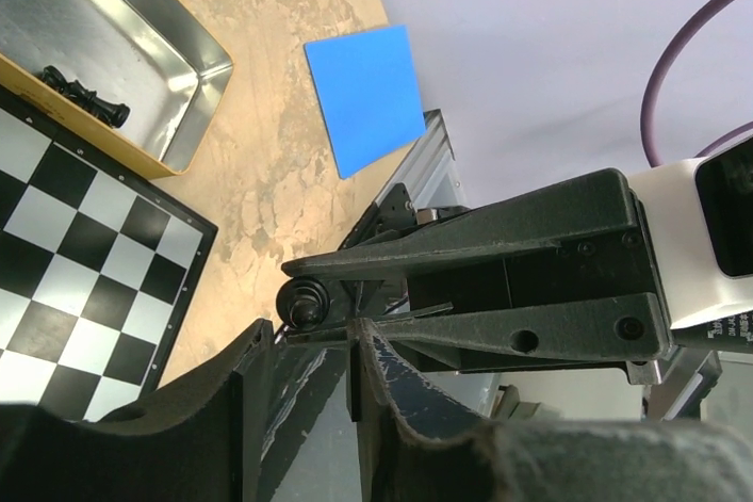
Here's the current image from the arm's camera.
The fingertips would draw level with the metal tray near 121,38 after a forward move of 26.5 cm.
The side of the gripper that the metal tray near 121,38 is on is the left.
